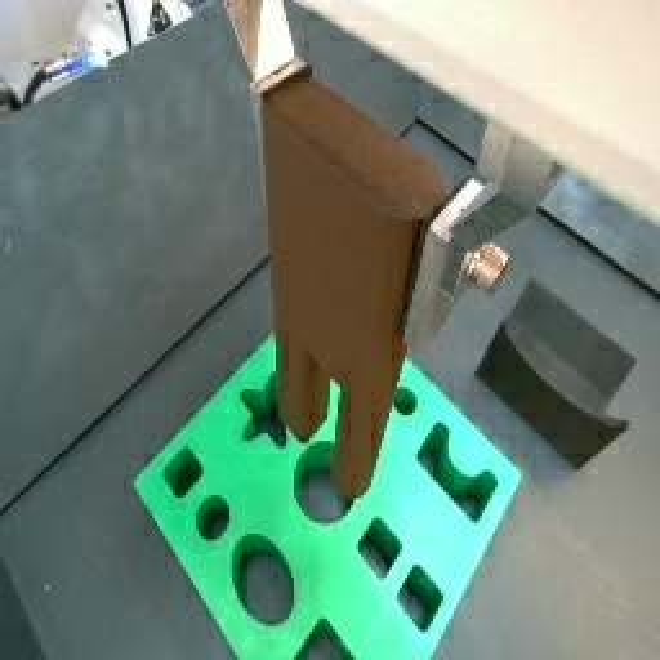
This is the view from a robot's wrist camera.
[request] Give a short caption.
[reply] Gripper holding a brown piece over a green shape board
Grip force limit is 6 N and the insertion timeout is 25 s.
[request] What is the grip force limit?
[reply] 6 N
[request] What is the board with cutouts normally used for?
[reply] Fitting matching shapes into holes
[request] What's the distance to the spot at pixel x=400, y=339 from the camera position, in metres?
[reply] 0.147
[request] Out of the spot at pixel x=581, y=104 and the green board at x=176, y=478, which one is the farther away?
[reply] green board at x=176, y=478
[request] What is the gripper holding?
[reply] It is holding a brown piece with two prongs pointing down.
